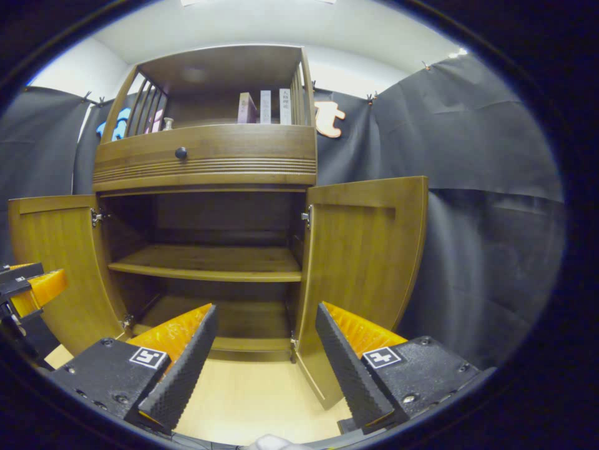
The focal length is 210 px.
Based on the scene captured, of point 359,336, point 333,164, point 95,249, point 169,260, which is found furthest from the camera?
point 333,164

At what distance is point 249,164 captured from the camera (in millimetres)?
389

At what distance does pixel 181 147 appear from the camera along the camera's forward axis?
1.116 ft

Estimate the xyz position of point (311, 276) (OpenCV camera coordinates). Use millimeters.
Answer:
(27, 124, 415)

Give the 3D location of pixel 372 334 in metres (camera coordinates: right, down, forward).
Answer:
(0.047, 0.072, 0.097)

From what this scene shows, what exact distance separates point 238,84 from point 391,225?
2.966 feet

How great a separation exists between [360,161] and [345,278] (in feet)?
3.273

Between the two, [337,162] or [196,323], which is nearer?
[196,323]

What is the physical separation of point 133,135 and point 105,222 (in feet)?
1.222

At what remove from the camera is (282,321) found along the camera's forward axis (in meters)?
0.664

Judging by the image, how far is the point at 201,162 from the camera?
0.368 metres

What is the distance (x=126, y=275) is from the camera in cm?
44.3

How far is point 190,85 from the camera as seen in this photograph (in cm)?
58.3

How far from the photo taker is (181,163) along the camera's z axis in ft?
1.172

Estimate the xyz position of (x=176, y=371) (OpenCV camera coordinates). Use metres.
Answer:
(-0.050, 0.075, 0.052)

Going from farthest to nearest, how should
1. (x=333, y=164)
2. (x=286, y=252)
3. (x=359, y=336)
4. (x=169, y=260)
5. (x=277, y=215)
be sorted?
1. (x=333, y=164)
2. (x=277, y=215)
3. (x=286, y=252)
4. (x=169, y=260)
5. (x=359, y=336)

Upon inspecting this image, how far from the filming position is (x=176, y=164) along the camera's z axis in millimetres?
355

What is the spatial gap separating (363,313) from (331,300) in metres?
0.098

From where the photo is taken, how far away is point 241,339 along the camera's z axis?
1.730 ft

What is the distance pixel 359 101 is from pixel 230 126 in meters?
1.138

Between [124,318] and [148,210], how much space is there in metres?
0.473

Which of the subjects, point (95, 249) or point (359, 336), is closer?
point (359, 336)

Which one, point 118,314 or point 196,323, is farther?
point 118,314
